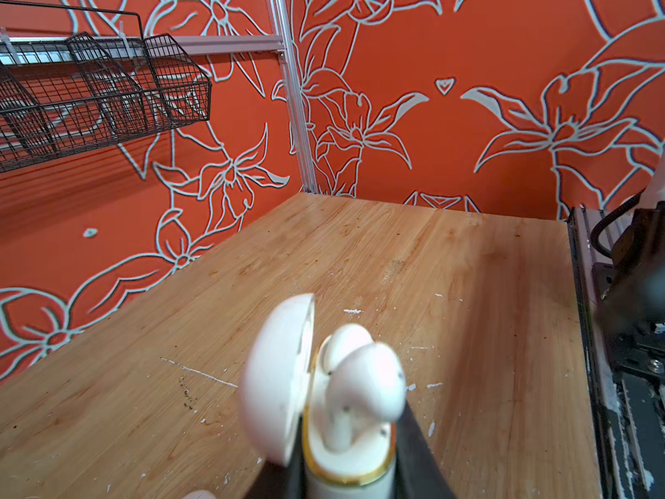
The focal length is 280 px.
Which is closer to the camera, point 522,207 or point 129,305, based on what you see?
point 129,305

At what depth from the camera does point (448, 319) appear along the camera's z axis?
395 millimetres

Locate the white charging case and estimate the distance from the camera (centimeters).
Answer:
[347, 458], 6.2 centimeters

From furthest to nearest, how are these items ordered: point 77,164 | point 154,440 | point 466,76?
point 466,76
point 77,164
point 154,440

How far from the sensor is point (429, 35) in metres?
0.594

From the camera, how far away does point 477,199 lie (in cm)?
70.1

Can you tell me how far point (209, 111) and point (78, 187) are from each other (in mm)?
245

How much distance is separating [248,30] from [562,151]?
0.775m

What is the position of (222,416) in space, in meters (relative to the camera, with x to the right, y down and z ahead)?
(-0.127, 0.182, 0.338)

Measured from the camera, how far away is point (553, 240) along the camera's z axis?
0.499m

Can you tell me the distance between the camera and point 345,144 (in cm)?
84.2

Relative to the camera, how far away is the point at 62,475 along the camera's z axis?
12.43 inches

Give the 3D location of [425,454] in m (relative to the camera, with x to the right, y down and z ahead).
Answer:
(0.020, 0.042, 0.061)

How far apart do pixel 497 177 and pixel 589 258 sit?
0.885 ft

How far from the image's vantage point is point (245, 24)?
2.256 feet

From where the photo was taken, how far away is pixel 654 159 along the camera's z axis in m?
0.489

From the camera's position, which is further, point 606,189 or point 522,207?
point 522,207

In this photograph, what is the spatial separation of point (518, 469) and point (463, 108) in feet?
2.070
